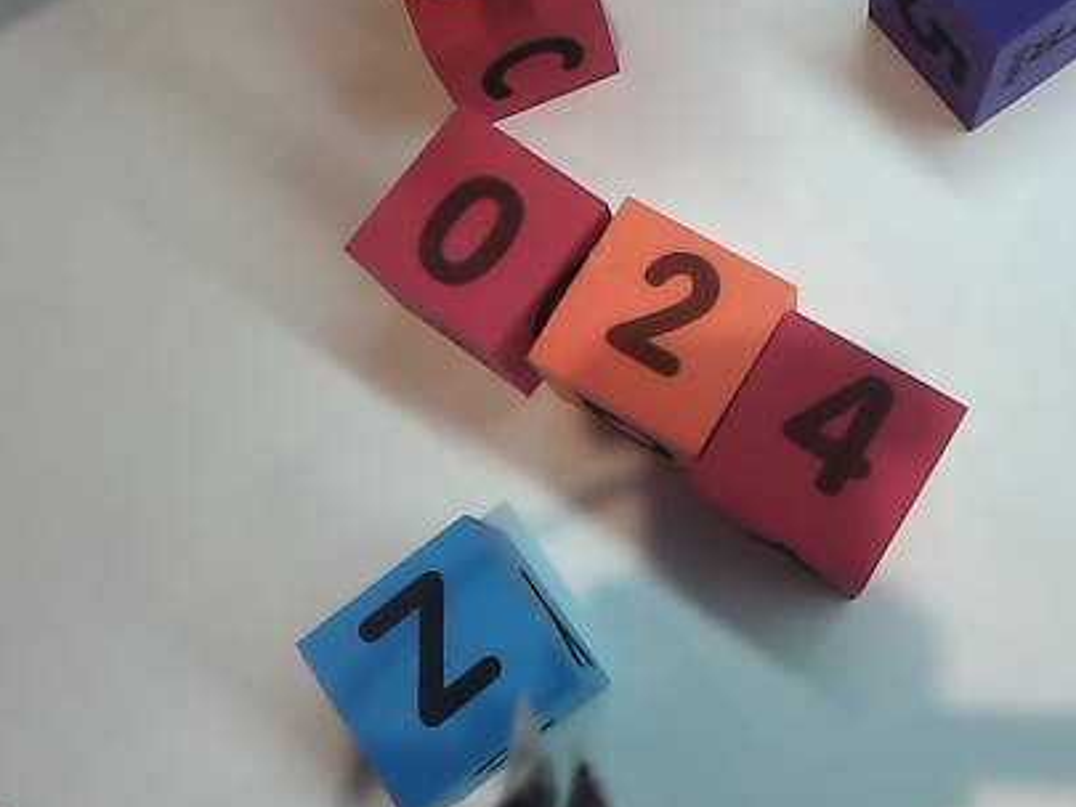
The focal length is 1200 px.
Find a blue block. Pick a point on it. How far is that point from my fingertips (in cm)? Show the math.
Where the fingertips would meet: pixel (558, 792), depth ≈ 9.6 cm
Blue block: pixel (429, 659), depth ≈ 28.5 cm
Forward = object depth - fingertip depth = 28.5 - 9.6 = 18.9 cm
Right of the fingertips ≈ -4.8 cm
Down from the fingertips ≈ 4.2 cm
Total distance = √(forward² + right² + down²) = √(18.9² + (-4.8)² + 4.2²) = 19.9 cm
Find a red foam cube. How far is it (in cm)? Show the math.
Pixel: (830, 439)
Edges: (770, 539), (878, 359)
Size in pixels = √((878 - 770)² + (539 - 359)²) = 210 px
Real size ≈ 5.1 cm
Distance = focal length × real size / size in pixels = 1200 × 5.1 / 210 = 29.1 cm
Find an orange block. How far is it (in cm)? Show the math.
Pixel: (660, 327)
Edges: (608, 417), (713, 242)
Size in pixels = √((713 - 608)² + (417 - 242)²) = 204 px
Real size ≈ 5.2 cm
Distance = focal length × real size / size in pixels = 1200 × 5.2 / 204 = 30.6 cm
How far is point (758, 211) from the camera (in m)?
0.362
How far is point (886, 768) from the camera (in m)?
0.317
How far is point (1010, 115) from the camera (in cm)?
36.4
